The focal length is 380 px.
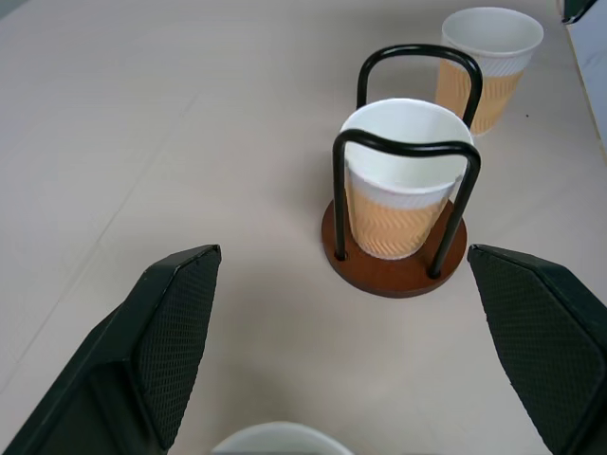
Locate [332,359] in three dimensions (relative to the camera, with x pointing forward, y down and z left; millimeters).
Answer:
(236, 83, -18)

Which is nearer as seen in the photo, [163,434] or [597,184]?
[163,434]

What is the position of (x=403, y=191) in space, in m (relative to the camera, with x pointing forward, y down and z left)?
(0.191, -0.020, -0.051)

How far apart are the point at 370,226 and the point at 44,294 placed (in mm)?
249

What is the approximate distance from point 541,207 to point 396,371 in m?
0.17

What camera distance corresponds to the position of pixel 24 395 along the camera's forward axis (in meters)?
0.24

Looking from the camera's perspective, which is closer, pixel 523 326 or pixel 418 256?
pixel 523 326

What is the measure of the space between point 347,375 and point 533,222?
182 mm

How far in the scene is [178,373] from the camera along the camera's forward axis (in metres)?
0.07

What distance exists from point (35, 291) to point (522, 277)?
32.6 cm

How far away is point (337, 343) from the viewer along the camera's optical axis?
0.792 ft

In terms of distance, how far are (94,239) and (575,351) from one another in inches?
12.89

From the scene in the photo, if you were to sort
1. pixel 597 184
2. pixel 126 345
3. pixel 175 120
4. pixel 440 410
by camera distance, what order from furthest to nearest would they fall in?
pixel 175 120
pixel 597 184
pixel 440 410
pixel 126 345

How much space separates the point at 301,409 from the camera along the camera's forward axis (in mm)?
221

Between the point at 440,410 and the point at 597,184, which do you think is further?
the point at 597,184

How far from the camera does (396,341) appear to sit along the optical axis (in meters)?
0.24

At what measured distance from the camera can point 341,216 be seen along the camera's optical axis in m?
0.23

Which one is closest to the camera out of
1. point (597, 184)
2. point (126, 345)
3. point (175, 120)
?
point (126, 345)

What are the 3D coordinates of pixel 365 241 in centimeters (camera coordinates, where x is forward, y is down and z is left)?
(25.2, 0.8, -4.2)

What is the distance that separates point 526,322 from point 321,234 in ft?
0.68

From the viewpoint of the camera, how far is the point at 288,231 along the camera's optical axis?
29.3 cm

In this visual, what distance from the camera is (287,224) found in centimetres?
29.7

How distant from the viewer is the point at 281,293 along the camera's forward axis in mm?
264
